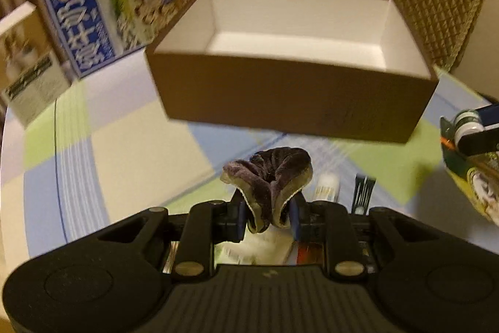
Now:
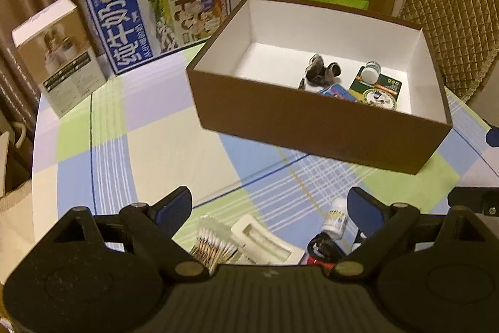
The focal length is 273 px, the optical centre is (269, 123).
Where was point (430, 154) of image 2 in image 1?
[417, 119]
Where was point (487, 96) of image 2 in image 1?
[464, 69]
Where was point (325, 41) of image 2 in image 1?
[292, 22]
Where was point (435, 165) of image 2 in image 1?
[423, 133]
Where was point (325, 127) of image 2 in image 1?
[300, 98]
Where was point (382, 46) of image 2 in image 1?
[351, 20]
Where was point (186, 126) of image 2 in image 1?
[152, 121]
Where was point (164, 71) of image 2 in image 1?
[127, 69]
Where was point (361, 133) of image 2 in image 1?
[340, 100]
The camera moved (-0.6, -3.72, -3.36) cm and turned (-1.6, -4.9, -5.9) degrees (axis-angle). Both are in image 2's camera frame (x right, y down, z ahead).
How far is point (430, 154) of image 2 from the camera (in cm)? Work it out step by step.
Match in image 1: (417, 119)
Lens distortion: too large to triangulate
Estimated depth ≈ 31.9 cm
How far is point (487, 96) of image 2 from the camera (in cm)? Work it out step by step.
Match in image 1: (464, 69)
Lens distortion: too large to triangulate
Estimated depth ≈ 77.6 cm
